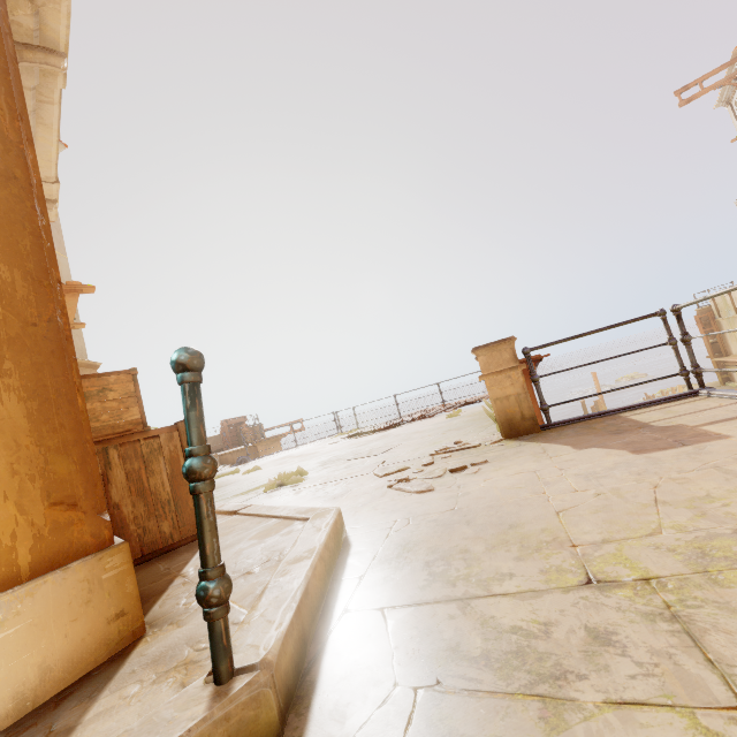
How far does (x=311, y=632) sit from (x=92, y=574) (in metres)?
0.92

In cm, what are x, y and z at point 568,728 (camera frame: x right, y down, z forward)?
(47, 84, 86)

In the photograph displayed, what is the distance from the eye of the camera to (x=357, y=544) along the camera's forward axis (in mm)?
2398

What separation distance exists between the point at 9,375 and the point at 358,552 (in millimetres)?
1929

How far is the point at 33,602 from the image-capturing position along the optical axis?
1327mm

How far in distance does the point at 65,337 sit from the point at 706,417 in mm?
4473

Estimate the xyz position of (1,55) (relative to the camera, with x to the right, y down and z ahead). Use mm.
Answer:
(-1795, -1530, 1804)

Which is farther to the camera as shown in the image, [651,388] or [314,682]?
[651,388]

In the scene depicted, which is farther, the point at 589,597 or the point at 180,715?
the point at 589,597

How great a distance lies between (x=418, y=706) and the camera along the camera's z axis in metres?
1.03

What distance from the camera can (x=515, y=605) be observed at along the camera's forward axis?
1352mm

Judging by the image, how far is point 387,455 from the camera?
598cm

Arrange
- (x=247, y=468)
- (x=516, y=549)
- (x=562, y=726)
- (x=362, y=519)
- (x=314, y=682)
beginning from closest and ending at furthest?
(x=562, y=726)
(x=314, y=682)
(x=516, y=549)
(x=362, y=519)
(x=247, y=468)

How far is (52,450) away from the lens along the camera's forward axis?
1.53m

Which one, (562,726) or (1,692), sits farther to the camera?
(1,692)

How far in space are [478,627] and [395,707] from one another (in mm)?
395

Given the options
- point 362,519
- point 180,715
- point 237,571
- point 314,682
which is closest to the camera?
point 180,715

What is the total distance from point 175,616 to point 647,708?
5.79 ft

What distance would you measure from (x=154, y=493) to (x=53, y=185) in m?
3.89

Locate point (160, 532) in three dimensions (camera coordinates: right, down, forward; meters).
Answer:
(-1.63, 1.29, 2.89)

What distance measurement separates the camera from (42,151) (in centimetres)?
381

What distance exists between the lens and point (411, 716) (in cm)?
100

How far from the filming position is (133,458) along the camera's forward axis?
2.89 m
